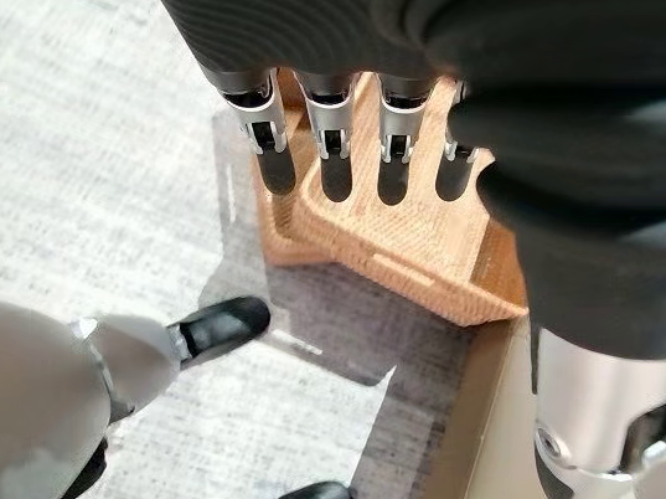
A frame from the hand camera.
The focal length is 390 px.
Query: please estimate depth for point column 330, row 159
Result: Roughly 17.2 cm from the viewpoint.
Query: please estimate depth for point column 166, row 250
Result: Roughly 55.6 cm from the viewpoint.
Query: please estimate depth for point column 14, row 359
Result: Roughly 13.6 cm from the viewpoint.
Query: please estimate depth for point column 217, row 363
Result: Roughly 53.6 cm from the viewpoint.
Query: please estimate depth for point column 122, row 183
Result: Roughly 56.6 cm from the viewpoint.
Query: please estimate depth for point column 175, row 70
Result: Roughly 62.8 cm from the viewpoint.
